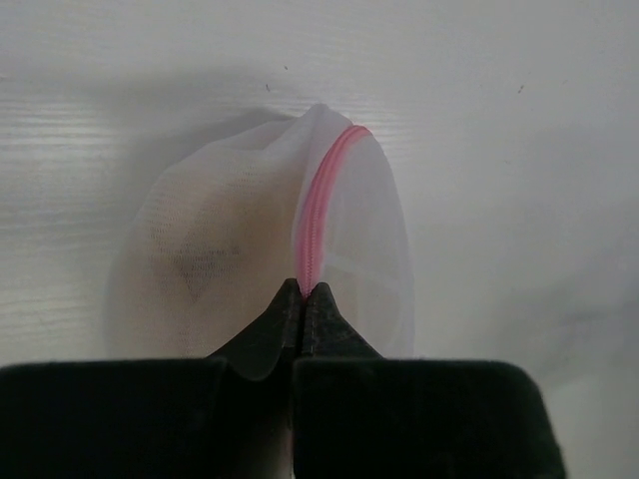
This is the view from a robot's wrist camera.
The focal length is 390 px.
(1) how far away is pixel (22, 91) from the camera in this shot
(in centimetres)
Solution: 16.3
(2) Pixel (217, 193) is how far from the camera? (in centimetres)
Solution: 21.2
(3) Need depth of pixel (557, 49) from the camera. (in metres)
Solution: 0.274
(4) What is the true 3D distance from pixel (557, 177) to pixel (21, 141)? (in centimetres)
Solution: 34.8
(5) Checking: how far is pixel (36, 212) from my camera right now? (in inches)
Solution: 6.9
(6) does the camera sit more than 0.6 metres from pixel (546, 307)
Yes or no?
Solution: No
